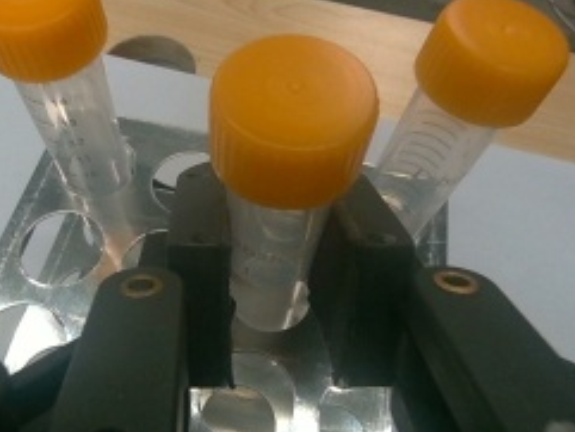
What distance is the surface at (192, 196) from the camera at?
(A) 0.146 m
(B) 0.053 m
(C) 0.088 m
(D) 0.032 m
C
What distance is the surface at (75, 127) from the camera at?
(A) 0.038 m
(B) 0.060 m
(C) 0.095 m
C
What distance is the metal rack seen at (5, 321) from the camera at?
(A) 0.101 m
(B) 0.144 m
A
What distance is the orange-capped tube seen at (294, 115) from the camera at?
(A) 0.054 m
(B) 0.102 m
A
What distance is the surface at (335, 72) from the camera at?
(A) 0.058 m
(B) 0.027 m
(C) 0.005 m
(D) 0.012 m
A
What distance is the surface at (540, 352) from the camera at?
(A) 0.064 m
(B) 0.136 m
A
